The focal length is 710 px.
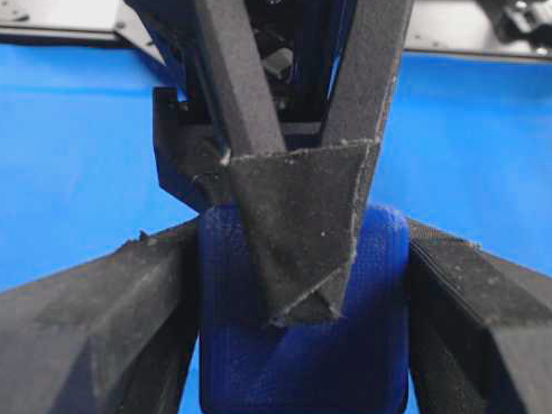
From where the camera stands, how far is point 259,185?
0.11 meters

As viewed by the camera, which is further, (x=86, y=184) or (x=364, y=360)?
(x=86, y=184)

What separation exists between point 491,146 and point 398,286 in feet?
1.60

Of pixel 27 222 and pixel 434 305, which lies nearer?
pixel 434 305

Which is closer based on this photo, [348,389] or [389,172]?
[348,389]

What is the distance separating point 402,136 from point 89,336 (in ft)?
1.72

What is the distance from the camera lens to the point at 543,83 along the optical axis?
64.2 cm

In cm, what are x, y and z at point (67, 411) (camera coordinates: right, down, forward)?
(-2.5, 2.4, 8.6)

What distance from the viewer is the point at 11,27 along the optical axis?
0.64 meters

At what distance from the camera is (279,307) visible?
4.44 inches

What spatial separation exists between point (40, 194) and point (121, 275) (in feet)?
1.41

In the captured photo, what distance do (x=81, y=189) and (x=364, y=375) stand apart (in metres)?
0.43

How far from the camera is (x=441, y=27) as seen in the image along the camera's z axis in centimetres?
71.4

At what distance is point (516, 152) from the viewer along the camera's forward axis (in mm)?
591

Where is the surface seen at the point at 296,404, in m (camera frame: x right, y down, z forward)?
(0.004, 0.037, 0.135)

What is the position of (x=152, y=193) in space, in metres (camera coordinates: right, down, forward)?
(-0.091, -0.010, 0.529)

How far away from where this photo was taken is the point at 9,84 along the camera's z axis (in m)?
0.60

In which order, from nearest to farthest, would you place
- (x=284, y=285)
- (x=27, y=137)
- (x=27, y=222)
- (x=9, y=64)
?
(x=284, y=285) → (x=27, y=222) → (x=27, y=137) → (x=9, y=64)

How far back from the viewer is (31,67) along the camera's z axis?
2.017ft

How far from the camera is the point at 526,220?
539mm

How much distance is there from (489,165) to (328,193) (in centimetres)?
50.2

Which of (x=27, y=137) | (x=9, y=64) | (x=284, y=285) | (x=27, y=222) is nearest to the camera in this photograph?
(x=284, y=285)

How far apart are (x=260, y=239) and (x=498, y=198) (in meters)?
0.48
